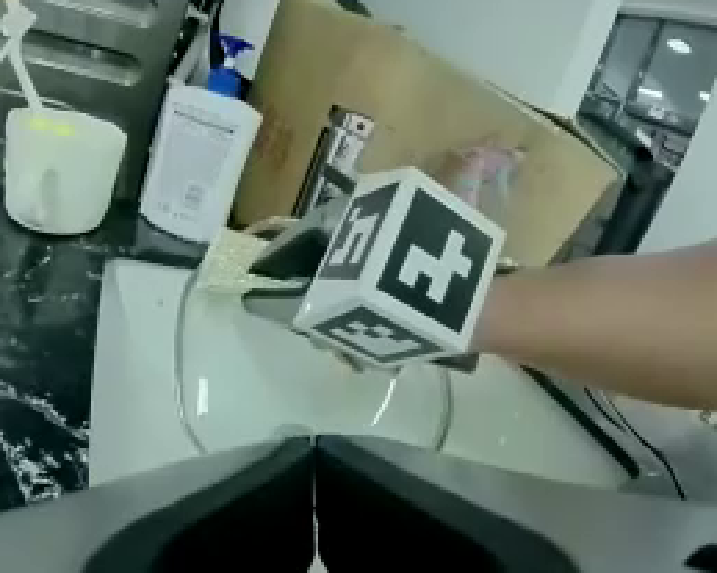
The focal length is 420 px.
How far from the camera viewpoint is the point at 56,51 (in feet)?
1.532

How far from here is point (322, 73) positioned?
1.829ft

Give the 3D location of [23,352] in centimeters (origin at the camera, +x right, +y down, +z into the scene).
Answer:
(-18.2, 4.2, 18.8)

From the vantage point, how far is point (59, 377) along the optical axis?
0.619 feet

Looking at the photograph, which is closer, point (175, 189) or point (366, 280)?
point (366, 280)

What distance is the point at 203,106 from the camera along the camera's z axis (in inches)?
13.34

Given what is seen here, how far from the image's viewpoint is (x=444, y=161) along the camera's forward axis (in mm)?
556

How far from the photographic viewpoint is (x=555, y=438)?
39.1 cm

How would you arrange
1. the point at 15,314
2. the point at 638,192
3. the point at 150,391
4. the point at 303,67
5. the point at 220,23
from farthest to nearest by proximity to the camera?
the point at 638,192 > the point at 220,23 > the point at 303,67 > the point at 150,391 > the point at 15,314

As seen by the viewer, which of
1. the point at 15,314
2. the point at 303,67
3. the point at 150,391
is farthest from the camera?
the point at 303,67

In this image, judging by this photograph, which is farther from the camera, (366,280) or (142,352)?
(142,352)

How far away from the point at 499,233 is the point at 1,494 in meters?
0.254

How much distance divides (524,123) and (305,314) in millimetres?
498

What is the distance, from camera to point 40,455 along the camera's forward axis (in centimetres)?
14.9

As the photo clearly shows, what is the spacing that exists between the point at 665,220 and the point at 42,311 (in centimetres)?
182.5

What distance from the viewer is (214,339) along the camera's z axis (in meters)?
0.360

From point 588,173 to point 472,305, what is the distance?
630 millimetres

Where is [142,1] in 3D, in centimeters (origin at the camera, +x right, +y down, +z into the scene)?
(-31.6, -42.6, 48.6)

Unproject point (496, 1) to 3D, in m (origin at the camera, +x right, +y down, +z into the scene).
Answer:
(0.425, -0.811, 1.037)

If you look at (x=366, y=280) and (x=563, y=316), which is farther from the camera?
(x=563, y=316)

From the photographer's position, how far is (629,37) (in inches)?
187.76

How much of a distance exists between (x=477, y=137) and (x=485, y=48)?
28.66 inches

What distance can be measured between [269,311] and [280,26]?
64.9 cm
